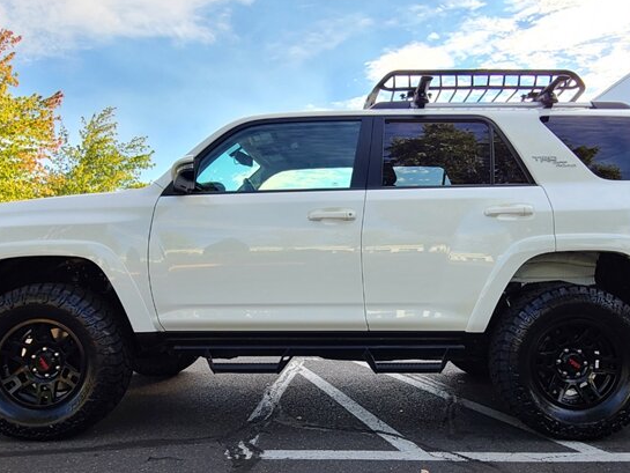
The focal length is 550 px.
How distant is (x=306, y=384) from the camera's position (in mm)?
5001

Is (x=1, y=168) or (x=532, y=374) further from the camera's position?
(x=1, y=168)

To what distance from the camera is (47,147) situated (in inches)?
945

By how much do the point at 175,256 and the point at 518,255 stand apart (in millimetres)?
2125

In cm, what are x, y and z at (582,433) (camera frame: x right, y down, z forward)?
(163, 120, 324)

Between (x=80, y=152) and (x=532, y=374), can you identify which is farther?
(x=80, y=152)

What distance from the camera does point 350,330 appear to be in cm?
347

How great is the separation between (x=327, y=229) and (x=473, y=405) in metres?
1.94

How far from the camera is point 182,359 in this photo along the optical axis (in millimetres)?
4208

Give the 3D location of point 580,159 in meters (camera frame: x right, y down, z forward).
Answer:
(1.71, -0.49, 3.49)

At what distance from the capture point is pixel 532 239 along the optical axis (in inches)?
130

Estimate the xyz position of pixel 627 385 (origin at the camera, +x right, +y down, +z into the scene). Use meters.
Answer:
(1.90, 0.91, 3.22)

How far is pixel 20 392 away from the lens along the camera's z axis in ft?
11.8

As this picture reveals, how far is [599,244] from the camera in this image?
10.8 ft

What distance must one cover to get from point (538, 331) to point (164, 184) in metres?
2.54

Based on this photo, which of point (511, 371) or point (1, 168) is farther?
point (1, 168)

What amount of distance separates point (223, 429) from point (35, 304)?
1435 mm

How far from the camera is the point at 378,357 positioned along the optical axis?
3.50 metres

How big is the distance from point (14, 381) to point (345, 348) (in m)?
2.11

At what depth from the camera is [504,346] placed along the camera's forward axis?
328cm

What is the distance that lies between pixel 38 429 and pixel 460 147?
323cm

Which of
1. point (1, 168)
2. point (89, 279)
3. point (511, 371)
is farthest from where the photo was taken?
point (1, 168)

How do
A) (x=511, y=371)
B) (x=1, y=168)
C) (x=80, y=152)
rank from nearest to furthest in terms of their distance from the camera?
(x=511, y=371) → (x=1, y=168) → (x=80, y=152)
